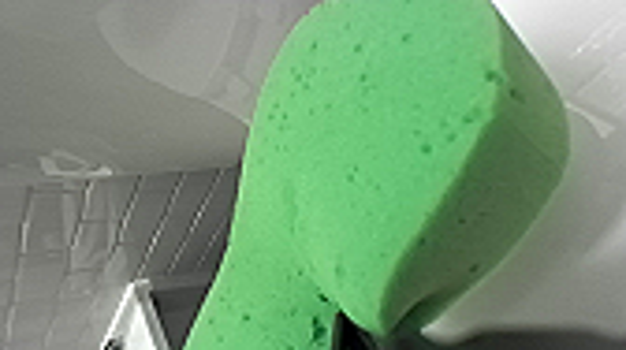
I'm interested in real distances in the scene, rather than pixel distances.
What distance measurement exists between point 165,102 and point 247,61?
0.327 ft

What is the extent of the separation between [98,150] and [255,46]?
0.690 feet

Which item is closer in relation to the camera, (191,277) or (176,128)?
(176,128)

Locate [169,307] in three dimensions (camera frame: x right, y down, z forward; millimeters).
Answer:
(-381, 367, 919)

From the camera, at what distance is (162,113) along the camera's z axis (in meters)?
0.356

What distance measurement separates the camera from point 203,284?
93.3cm

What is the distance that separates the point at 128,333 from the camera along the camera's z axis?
2.743 ft

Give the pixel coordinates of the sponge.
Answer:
[374,176]

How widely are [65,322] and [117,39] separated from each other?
0.799 meters

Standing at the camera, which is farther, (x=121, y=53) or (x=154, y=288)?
(x=154, y=288)

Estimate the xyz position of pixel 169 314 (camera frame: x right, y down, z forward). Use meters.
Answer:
(-0.391, 0.398, 0.942)

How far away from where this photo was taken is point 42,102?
1.004 feet

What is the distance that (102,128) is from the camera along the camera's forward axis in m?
0.345

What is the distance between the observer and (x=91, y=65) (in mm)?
301

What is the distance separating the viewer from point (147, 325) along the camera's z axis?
0.762 metres

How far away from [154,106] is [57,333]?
0.789 meters

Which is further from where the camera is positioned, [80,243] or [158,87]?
[80,243]

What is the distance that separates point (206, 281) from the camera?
938mm
